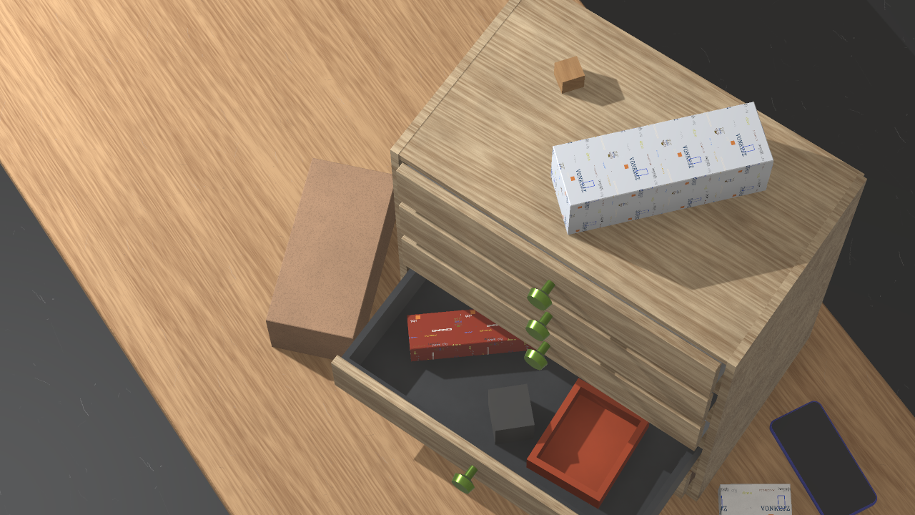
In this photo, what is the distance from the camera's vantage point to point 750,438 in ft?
8.730

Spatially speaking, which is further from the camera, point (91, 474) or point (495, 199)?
point (91, 474)

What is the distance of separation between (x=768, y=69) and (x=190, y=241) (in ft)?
4.672

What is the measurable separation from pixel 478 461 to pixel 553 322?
7.49 inches

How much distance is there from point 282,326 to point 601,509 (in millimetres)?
444

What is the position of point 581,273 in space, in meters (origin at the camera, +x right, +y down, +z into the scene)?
(0.128, 0.017, 2.280)

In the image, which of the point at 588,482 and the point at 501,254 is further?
the point at 588,482

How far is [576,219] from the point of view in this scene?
7.402 ft

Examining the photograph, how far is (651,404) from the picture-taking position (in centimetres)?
242.4

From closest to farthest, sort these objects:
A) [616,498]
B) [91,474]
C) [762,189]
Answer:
[762,189] → [616,498] → [91,474]

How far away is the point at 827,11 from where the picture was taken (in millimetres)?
3897

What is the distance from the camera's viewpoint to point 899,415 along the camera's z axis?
2671 mm

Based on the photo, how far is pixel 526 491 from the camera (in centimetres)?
245.8

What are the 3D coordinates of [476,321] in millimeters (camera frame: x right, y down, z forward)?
(22, 75, 2577)

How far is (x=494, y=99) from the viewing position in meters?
2.354

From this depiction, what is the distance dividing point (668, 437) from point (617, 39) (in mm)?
483

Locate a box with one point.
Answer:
[332,260]

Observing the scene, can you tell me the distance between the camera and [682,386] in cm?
232.5
